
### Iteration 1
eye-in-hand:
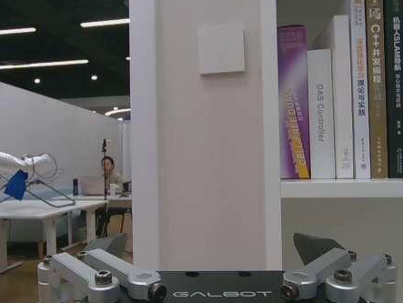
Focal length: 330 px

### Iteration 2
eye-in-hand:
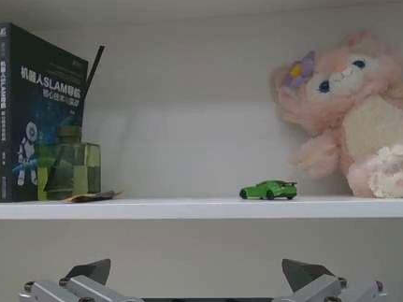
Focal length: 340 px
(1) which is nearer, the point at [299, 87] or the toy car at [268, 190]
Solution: Looks like the toy car at [268, 190].
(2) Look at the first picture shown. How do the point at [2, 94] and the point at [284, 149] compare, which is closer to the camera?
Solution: The point at [284, 149] is the nearer one.
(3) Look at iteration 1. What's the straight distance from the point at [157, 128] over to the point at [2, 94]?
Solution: It's about 4259 mm.
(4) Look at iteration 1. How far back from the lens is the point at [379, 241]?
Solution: It's roughly 636 mm from the lens.
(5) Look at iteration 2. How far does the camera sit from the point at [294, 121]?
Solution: Around 616 mm.
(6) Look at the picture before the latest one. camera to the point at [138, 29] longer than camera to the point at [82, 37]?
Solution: no
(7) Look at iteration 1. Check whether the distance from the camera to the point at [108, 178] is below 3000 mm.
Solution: no
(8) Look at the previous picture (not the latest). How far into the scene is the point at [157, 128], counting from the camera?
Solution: 677 mm.
